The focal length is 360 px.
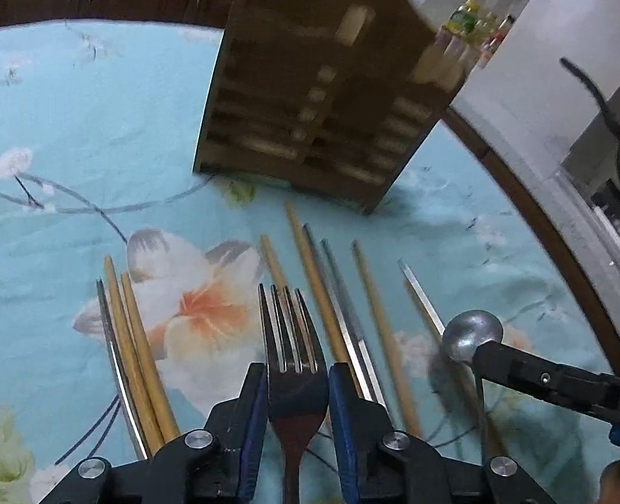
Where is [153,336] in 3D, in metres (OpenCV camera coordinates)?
(-0.071, 0.038, 0.150)

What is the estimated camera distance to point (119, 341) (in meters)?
0.140

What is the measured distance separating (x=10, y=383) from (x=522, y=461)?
0.979 ft

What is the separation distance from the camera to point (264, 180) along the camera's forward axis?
252mm

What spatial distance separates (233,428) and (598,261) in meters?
0.497

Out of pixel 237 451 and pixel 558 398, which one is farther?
pixel 558 398

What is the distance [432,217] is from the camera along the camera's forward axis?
0.317 meters

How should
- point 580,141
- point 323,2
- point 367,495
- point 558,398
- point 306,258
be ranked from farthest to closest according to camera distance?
point 580,141 > point 306,258 > point 323,2 > point 558,398 > point 367,495

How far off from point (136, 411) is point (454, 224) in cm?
30.7

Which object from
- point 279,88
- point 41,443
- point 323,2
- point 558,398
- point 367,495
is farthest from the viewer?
point 279,88

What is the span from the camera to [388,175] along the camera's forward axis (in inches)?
10.04

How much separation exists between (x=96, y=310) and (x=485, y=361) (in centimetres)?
18.9

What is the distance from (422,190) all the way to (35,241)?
327mm

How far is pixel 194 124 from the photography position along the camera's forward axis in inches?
10.57

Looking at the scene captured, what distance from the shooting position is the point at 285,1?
0.161 meters

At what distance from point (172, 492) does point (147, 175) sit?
20.0 cm

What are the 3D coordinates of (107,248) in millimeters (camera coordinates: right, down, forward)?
(-106, -4, 167)

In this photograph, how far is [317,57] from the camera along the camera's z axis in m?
0.181

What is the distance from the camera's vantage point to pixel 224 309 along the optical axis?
17.4cm

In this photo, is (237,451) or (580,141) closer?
(237,451)

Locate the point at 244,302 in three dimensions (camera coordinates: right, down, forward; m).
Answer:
(-0.034, 0.026, 0.182)

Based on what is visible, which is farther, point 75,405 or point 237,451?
point 75,405

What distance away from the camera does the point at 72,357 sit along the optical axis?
0.126m
